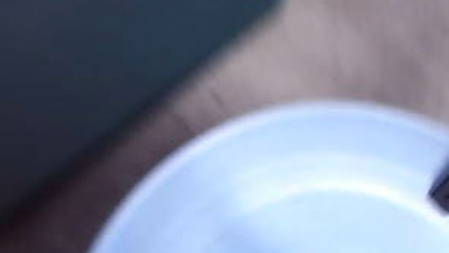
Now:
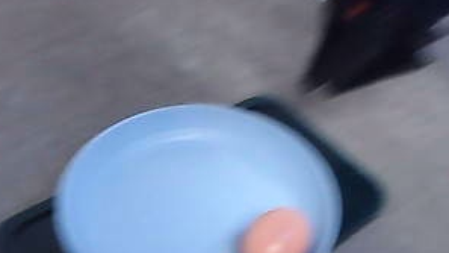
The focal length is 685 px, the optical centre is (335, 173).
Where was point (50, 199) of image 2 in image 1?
out of view
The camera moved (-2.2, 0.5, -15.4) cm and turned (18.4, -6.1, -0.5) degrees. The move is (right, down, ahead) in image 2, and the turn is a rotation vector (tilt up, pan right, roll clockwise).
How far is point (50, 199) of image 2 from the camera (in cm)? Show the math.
In image 1: out of view, so can't triangulate
Depth by eye ≈ 52.9 cm
